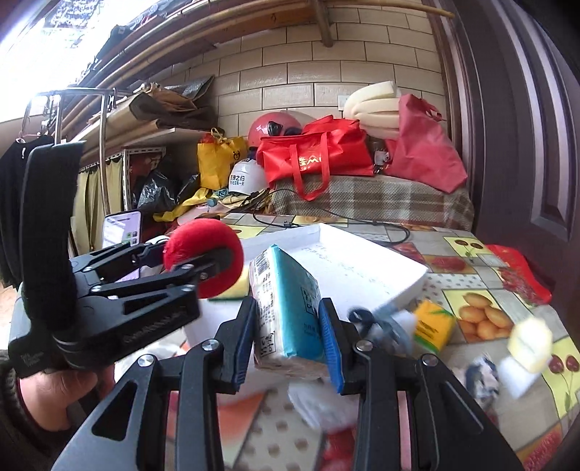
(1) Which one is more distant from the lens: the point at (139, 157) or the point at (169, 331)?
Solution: The point at (139, 157)
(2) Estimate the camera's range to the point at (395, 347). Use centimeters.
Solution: 12.5 centimetres
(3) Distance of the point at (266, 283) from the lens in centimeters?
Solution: 11.8 centimetres
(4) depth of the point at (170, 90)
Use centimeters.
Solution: 72.1 centimetres
